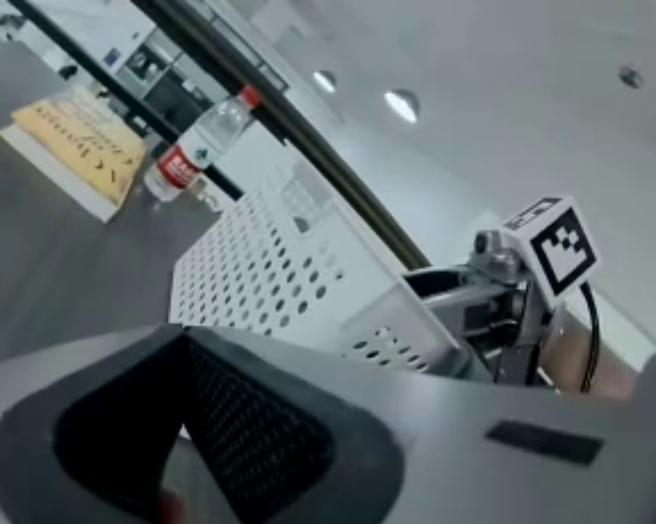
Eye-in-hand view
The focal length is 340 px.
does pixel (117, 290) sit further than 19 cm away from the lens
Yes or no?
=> yes
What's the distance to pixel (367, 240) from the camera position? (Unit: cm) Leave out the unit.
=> 23.0
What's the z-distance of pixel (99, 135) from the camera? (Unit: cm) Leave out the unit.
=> 36.9
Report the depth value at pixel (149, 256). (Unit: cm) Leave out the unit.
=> 38.1
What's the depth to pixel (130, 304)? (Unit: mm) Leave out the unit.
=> 306
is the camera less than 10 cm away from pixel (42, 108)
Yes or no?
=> no
